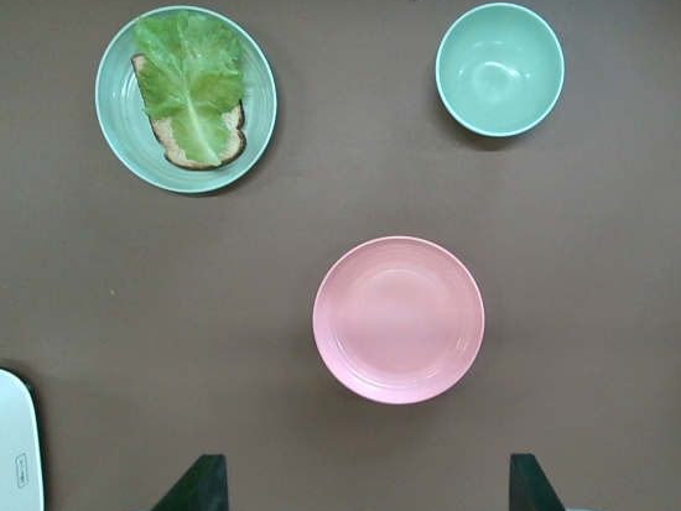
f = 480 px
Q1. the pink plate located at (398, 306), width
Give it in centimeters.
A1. 19.8 cm

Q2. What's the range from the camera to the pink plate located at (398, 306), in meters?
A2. 0.575 m

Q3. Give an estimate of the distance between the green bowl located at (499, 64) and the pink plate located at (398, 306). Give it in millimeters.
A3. 295 mm

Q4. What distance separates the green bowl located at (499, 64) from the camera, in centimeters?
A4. 52.6 cm

